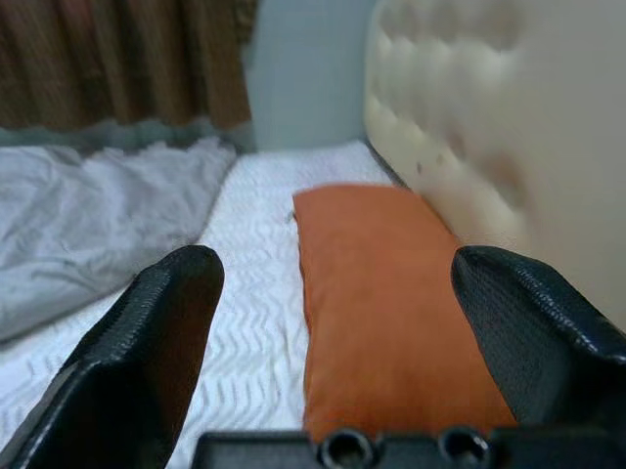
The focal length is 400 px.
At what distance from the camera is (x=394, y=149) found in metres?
0.858

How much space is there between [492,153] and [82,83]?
1017 mm

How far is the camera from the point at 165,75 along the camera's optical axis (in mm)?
995

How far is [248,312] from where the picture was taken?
0.538 m

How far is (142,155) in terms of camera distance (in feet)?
3.591

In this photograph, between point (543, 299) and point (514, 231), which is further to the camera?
point (514, 231)

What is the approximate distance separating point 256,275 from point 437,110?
0.380 meters

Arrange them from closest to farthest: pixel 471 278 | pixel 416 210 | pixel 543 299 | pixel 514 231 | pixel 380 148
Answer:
pixel 543 299
pixel 471 278
pixel 514 231
pixel 416 210
pixel 380 148

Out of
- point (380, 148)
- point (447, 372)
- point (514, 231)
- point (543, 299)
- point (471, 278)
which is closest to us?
point (543, 299)

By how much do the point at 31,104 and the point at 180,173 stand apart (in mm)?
496

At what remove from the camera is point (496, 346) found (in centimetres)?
8.3

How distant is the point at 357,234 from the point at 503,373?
420 millimetres

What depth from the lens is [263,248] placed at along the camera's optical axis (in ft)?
2.265

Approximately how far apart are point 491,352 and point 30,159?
1.290 meters

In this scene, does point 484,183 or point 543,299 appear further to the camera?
point 484,183

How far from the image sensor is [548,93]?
348 mm

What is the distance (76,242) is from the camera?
0.709 metres

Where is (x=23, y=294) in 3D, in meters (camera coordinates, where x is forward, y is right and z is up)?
(0.513, -0.376, -0.080)

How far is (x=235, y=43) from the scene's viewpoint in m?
0.992

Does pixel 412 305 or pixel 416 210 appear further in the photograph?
pixel 416 210

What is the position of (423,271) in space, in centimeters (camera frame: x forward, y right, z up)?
(41.5, 11.4, -4.0)

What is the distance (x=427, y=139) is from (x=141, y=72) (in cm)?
79.0

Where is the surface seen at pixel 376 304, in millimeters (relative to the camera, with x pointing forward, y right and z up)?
(379, 59, -68)
